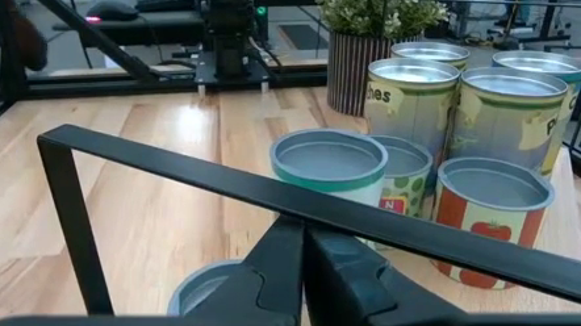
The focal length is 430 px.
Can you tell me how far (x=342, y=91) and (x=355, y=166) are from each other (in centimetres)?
40.8

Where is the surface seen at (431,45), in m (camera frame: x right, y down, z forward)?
(0.130, -0.109, 0.398)

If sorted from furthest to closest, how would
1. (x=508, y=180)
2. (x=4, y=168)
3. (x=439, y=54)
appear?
(x=4, y=168), (x=439, y=54), (x=508, y=180)

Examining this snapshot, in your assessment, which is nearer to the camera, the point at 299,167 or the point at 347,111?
the point at 299,167

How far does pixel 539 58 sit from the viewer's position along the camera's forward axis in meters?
0.365

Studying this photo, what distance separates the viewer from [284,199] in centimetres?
9.9

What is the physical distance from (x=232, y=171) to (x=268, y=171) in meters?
0.367

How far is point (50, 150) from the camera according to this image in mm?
128

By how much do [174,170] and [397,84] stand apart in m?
0.232

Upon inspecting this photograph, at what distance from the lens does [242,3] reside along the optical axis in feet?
2.159

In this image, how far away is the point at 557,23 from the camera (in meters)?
4.531

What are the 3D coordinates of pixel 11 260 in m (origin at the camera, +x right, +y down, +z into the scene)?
(-0.229, 0.080, 0.335)

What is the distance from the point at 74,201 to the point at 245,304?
0.332 feet

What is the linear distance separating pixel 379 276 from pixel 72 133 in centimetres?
10.4

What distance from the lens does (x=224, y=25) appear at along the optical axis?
677 mm

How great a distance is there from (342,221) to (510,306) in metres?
0.215

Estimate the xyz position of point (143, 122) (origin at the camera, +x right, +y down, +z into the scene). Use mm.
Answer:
(-210, -57, 595)

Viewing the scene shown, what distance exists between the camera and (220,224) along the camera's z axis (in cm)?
38.7

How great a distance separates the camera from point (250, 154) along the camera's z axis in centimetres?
51.2

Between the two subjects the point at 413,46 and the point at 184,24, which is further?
the point at 184,24

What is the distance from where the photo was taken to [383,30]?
552 mm

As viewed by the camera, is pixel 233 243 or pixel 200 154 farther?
pixel 200 154

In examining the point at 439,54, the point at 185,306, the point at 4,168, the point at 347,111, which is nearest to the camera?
the point at 185,306
